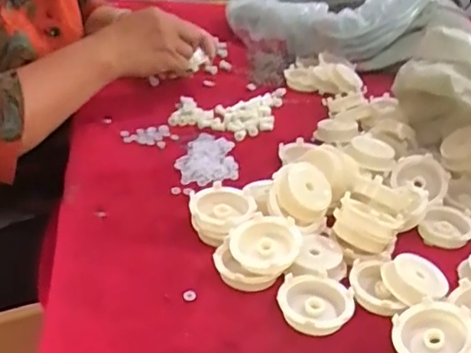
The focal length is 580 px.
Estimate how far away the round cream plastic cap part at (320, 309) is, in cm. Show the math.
Edges: (278, 304), (355, 305)
Actual span ≈ 6.1 cm
Span in the image = √((355 - 278)² + (305 - 304)²) = 77 px
Distance from the camera = focal length · actual span / span in the image = 580 · 6.1 / 77 = 45.9 cm
